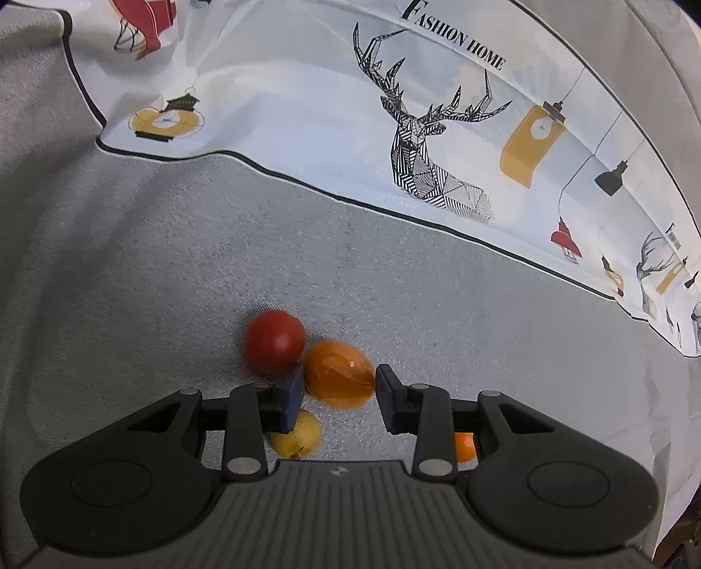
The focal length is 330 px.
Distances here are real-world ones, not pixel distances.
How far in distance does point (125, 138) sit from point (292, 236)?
158mm

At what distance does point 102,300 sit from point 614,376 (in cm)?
54.9

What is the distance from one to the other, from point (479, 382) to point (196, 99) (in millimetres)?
344

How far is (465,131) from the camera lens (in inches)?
12.90

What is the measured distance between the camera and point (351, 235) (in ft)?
0.763

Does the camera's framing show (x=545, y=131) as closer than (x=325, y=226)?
No

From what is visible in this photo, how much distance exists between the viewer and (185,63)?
0.235 meters

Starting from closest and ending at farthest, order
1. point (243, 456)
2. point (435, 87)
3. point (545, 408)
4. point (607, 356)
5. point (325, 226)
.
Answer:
1. point (243, 456)
2. point (325, 226)
3. point (545, 408)
4. point (435, 87)
5. point (607, 356)

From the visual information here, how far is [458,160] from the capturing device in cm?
32.4

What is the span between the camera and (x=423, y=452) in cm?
6.6

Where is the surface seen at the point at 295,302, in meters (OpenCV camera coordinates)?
(-0.028, 0.006, 0.197)

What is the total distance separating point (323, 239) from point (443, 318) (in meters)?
0.107

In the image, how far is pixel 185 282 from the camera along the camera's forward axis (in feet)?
0.563

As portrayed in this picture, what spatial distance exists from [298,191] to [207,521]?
0.215 meters

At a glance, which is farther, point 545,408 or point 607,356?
point 607,356

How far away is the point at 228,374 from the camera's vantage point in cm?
16.5

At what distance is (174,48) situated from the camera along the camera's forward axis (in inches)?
8.23

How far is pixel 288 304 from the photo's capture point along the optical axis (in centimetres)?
19.4

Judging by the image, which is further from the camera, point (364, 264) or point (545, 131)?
point (545, 131)

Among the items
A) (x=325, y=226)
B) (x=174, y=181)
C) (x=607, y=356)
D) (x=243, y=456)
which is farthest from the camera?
(x=607, y=356)

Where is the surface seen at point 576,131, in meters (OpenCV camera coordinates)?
(0.304, -0.209, 0.304)

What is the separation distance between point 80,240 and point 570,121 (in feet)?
1.670

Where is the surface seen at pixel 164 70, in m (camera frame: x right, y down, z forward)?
(-0.165, -0.206, 0.216)
